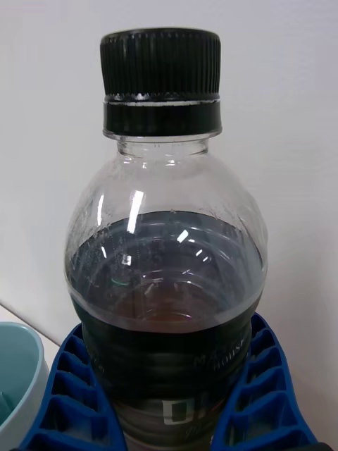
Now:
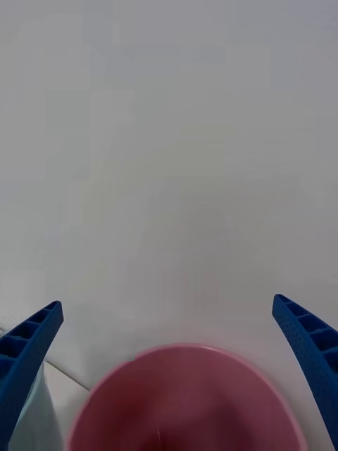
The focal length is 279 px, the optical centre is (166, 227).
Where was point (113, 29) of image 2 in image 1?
out of view
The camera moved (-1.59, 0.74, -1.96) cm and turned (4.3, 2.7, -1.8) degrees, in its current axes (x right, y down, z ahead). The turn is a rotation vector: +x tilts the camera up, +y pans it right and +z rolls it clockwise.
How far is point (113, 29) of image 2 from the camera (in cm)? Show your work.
In image 1: out of view, so can't triangulate
Depth: about 21.5 cm
